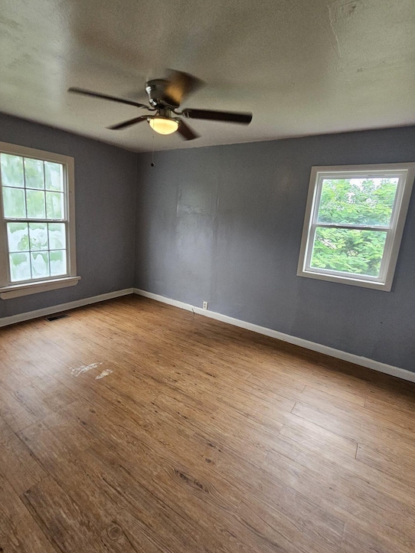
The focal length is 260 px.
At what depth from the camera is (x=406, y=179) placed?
2.54m

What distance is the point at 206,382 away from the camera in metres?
2.46

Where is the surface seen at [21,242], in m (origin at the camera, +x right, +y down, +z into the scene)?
(-2.39, -0.44, 3.23)

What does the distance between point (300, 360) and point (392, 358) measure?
0.91 meters

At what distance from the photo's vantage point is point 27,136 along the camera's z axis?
3.02 meters

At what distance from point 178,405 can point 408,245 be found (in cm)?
262

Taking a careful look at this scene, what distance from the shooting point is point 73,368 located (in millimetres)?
2498

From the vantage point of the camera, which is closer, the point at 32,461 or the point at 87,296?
the point at 32,461

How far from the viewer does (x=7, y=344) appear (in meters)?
2.81

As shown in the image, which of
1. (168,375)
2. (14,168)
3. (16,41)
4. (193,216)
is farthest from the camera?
(193,216)

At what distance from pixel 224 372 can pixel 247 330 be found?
112cm

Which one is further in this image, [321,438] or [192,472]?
[321,438]

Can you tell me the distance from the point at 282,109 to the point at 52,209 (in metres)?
3.10

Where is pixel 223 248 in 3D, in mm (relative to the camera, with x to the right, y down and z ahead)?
(219, -413, 3770)

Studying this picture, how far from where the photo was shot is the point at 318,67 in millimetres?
1625

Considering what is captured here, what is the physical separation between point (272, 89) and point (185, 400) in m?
2.54

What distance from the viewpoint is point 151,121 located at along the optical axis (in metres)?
1.88

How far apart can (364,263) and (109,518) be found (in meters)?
3.01

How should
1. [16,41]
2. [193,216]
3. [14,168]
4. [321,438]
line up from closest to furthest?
[16,41] < [321,438] < [14,168] < [193,216]

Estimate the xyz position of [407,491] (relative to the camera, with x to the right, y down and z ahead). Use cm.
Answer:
(117, 125, 161)

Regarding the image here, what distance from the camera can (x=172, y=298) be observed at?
14.7 ft

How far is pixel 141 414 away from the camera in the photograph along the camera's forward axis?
6.54ft
